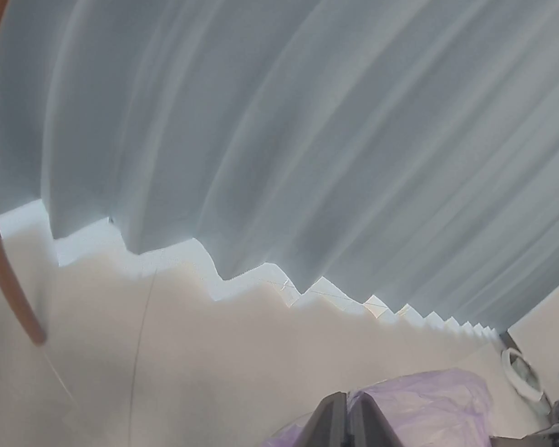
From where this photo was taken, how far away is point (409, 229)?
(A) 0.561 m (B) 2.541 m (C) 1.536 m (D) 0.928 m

A

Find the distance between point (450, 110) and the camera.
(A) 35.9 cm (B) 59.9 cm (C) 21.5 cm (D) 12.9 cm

A

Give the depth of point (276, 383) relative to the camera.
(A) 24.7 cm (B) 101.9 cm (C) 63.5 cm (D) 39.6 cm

D

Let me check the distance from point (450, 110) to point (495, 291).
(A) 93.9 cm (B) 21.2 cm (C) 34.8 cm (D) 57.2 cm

A

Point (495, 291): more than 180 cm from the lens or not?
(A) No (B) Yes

A

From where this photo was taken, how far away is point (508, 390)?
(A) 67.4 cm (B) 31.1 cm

A

